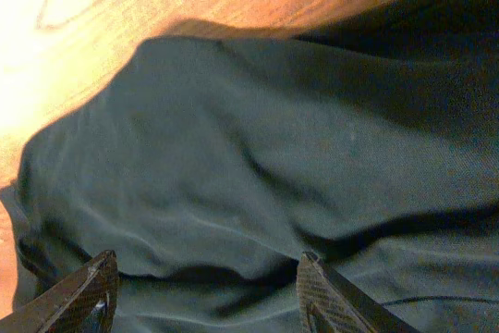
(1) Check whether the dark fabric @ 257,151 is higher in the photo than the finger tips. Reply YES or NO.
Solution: YES.
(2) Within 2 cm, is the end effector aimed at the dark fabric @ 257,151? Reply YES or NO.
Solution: NO.
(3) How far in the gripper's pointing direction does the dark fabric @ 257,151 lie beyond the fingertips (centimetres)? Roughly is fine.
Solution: 12 cm.
